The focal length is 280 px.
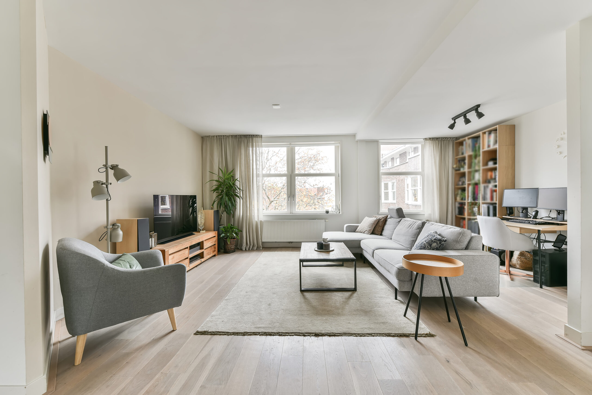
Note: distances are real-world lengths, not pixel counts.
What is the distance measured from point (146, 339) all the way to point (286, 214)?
4271 millimetres

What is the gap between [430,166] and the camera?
6105 millimetres

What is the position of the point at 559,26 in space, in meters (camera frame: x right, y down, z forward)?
(1.93, -1.25, 2.07)

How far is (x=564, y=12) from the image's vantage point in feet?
6.26

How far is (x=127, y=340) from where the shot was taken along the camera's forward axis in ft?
7.18

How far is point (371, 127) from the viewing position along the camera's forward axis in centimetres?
507

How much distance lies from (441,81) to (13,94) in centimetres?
350

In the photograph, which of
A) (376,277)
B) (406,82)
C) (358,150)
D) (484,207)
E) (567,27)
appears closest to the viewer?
(567,27)

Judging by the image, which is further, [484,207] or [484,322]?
[484,207]

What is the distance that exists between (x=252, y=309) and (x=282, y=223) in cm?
342

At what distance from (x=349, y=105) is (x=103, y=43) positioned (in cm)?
299

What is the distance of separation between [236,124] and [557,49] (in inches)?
170

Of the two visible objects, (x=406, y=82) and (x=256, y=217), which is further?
(x=256, y=217)

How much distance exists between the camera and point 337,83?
3348 mm

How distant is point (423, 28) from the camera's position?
2240mm

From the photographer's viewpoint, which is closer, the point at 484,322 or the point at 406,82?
the point at 484,322

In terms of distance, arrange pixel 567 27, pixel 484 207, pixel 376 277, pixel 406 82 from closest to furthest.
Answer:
1. pixel 567 27
2. pixel 406 82
3. pixel 376 277
4. pixel 484 207

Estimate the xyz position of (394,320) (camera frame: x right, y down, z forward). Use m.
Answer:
(0.86, 1.08, 2.47)

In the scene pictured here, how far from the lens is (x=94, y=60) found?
8.99 ft

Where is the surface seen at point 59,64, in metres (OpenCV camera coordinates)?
(-2.17, -1.22, 2.59)

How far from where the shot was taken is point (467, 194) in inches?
223

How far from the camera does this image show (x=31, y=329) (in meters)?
1.56

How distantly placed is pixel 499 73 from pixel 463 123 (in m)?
2.25
